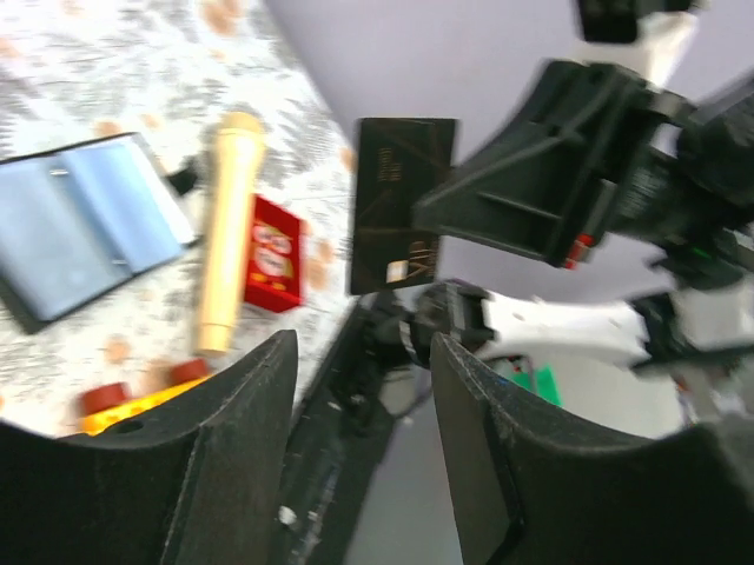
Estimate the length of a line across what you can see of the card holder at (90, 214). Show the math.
Actual size ≈ 10.1 cm
Edge pixels: (40, 155), (111, 289)
Size in the image = √((111 − 40)² + (289 − 155)²) = 152 px
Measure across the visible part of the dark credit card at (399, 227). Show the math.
Actual size ≈ 8.4 cm
Edge pixels: (395, 288), (408, 119)
Size in the image = √((408 − 395)² + (288 − 119)²) = 169 px
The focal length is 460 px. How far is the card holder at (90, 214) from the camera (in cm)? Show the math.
Distance from the camera = focal length × actual size / size in the image = 460 × 10.1 / 152 = 30.6 cm
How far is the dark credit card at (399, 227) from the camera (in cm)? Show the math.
Distance from the camera = focal length × actual size / size in the image = 460 × 8.4 / 169 = 22.9 cm
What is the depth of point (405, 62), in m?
0.632
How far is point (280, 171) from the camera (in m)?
0.528
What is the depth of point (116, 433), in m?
0.069
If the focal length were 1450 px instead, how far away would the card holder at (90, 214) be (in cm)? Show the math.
Distance from the camera = focal length × actual size / size in the image = 1450 × 10.1 / 152 = 96.3 cm
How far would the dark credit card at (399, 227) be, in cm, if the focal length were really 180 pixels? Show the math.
Distance from the camera = focal length × actual size / size in the image = 180 × 8.4 / 169 = 8.9 cm
